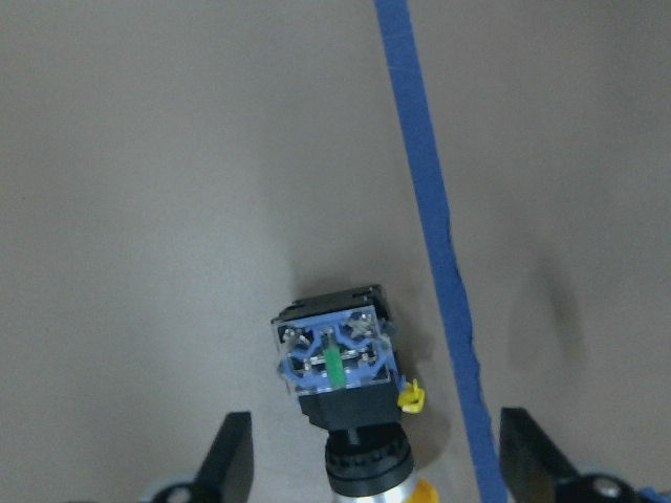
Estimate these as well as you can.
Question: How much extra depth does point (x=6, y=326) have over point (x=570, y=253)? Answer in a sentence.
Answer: Compared with point (x=570, y=253), point (x=6, y=326) is farther from the lens by 3.9 cm.

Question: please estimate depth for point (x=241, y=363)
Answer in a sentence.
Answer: The z-distance from the camera to point (x=241, y=363) is 18.5 cm.

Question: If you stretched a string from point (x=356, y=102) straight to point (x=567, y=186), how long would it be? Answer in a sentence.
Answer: The Euclidean distance from point (x=356, y=102) to point (x=567, y=186) measures 7.3 cm.

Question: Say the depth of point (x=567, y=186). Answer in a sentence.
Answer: The camera sees point (x=567, y=186) at a depth of 15.6 cm.

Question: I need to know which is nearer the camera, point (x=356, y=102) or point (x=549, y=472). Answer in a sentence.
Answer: Looking at point (x=356, y=102) and point (x=549, y=472), the camera sits closer to point (x=549, y=472).

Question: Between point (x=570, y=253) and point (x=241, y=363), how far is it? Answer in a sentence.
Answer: The direct distance between point (x=241, y=363) and point (x=570, y=253) works out to 12.3 cm.

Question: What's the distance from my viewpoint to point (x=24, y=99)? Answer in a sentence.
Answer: In camera coordinates, point (x=24, y=99) has a depth of 18.0 cm.

